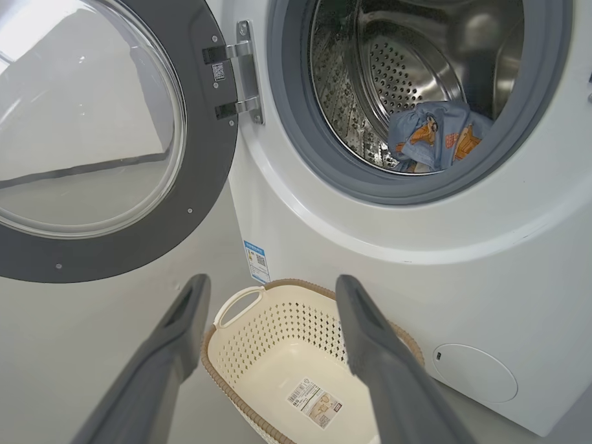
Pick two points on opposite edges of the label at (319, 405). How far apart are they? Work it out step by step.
Actual span: about 7.1 cm
Opposite edges: (296, 387), (333, 417)
Span in the image = sqrt((333 - 296)^2 + (417 - 387)^2) = 48 px
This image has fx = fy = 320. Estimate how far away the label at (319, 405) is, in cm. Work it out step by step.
Distance = focal length * actual span / span in the image = 320 * 7.1 / 48 = 47.3 cm
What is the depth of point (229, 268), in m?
0.814
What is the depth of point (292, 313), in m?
0.576
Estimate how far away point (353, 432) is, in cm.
45.5
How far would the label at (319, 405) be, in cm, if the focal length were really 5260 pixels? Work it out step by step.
Distance = focal length * actual span / span in the image = 5260 * 7.1 / 48 = 778.0 cm
